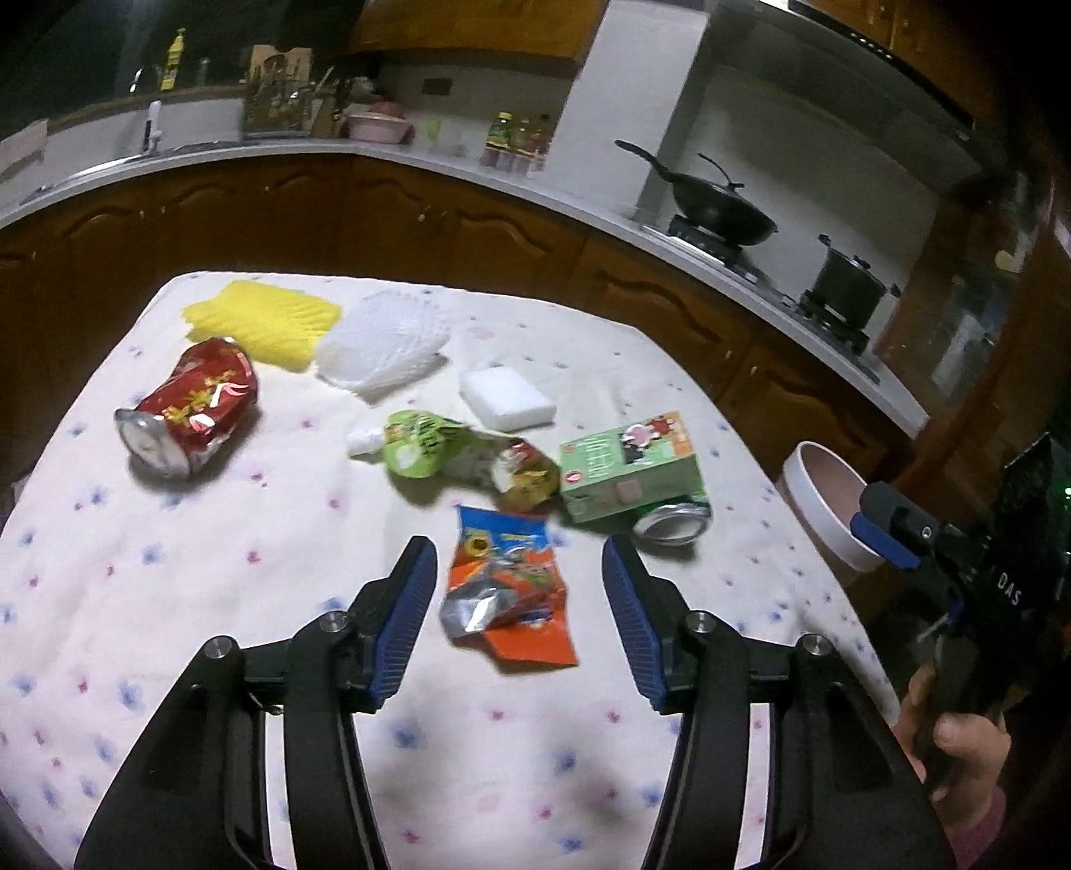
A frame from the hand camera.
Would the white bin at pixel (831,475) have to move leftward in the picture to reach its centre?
yes

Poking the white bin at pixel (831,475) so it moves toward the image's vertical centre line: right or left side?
right

